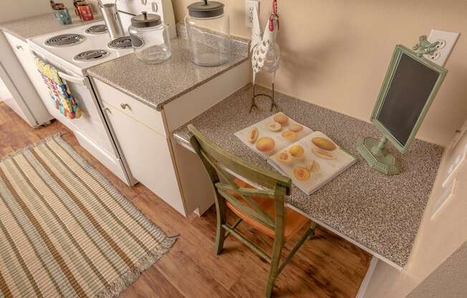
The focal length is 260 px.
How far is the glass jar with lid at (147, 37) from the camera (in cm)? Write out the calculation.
Edges: (150, 13), (150, 63)
True span ≈ 28.0 cm
Span in the image = 63 − 13 = 50 px
Depth = focal length × true span ÷ span in the image = 260 × 28.0 ÷ 50 = 145.6 cm
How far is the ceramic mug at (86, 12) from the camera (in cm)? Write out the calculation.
Edges: (78, 12), (93, 12)
True span ≈ 11.0 cm
Span in the image = 93 − 78 = 15 px
Depth = focal length × true span ÷ span in the image = 260 × 11.0 ÷ 15 = 190.7 cm
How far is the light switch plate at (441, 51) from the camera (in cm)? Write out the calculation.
Edges: (457, 32), (440, 65)
True span ≈ 12.1 cm
Span in the image = √((457 − 440)² + (65 − 32)²) = 37 px
Depth = focal length × true span ÷ span in the image = 260 × 12.1 ÷ 37 = 85.0 cm
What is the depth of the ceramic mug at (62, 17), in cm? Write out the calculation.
Edges: (60, 9), (65, 25)
True span ≈ 11.6 cm
Span in the image = √((65 − 60)² + (25 − 9)²) = 17 px
Depth = focal length × true span ÷ span in the image = 260 × 11.6 ÷ 17 = 177.4 cm
